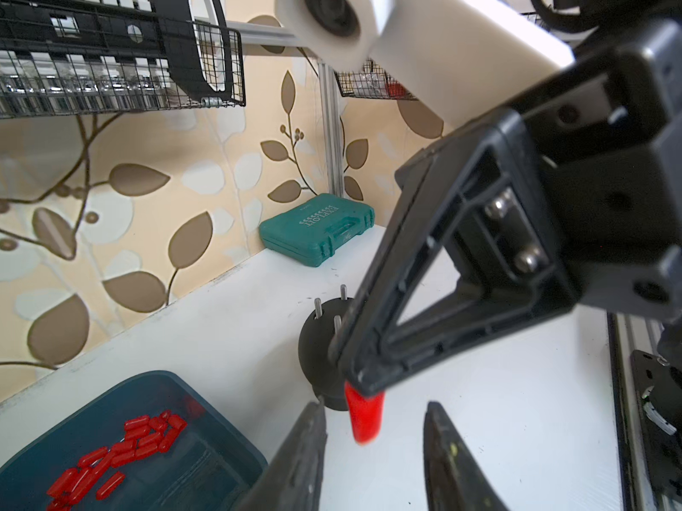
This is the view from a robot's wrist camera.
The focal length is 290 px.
Input: How much do the fingers need to go left or right to get in line with the blue tray at [197, 477] in centimetres? Round it. Positive means left.
Output: +19
Input: Approach-axis distance from fingertips to the blue tray at [197, 477], please. (in centimetres) Round it.
Output: 11
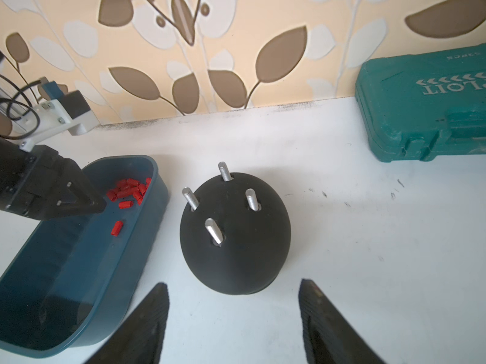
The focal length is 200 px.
Input: How much do the fingers need to go left or right to get in line with the blue tray at [59, 300] in centimetres? Round it. Use signs: + is left.
Output: +25
Input: Approach-axis distance from fingertips to the green tool case at [437, 101], please. (in centimetres) Round it.
Output: 23
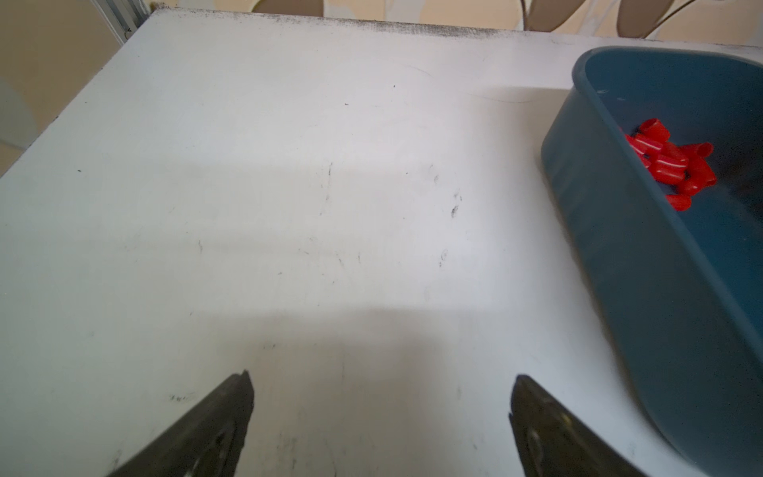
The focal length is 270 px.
Input: How much do the fingers need to go left or right to get in line with the blue tray at [674, 267] in centimetres? Round it. Count left as positive.
Output: -12
Input: Approach-axis distance from fingertips to the blue tray at [674, 267], please. (in centimetres) Round it.
Output: 3
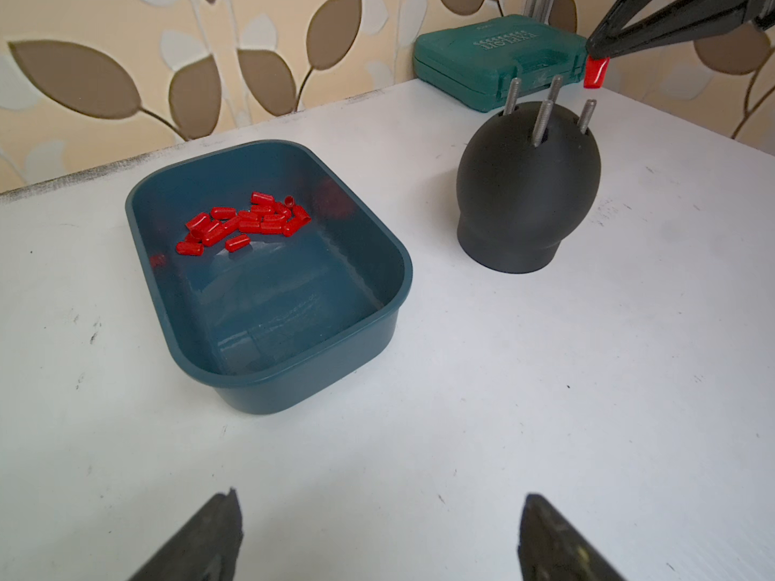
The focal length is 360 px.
Input: How much do the fingers need to go left or right to get in line with the blue tray at [274, 315] in centimetres? Round it. Positive means left.
Output: +9
Input: Approach-axis distance from fingertips to the blue tray at [274, 315], please. (in centimetres) Round it.
Output: 21
